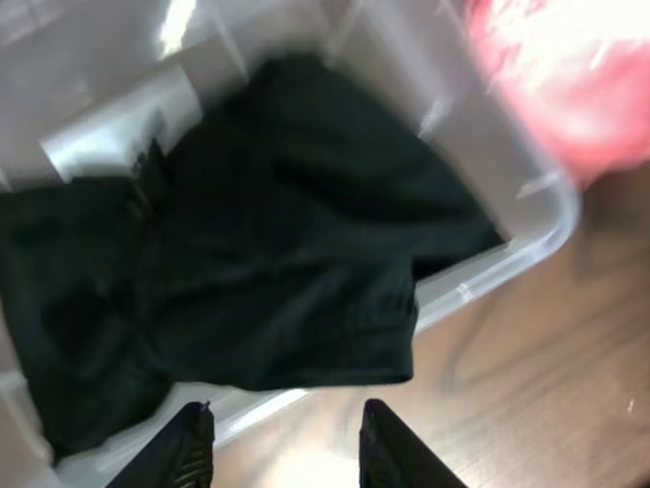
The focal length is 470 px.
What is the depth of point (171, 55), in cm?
35.6
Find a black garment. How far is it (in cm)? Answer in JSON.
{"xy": [211, 271], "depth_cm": 27.8}
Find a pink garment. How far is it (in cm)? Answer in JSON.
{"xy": [604, 69], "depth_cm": 32.4}
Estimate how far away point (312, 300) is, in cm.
26.0
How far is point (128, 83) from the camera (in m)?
0.355
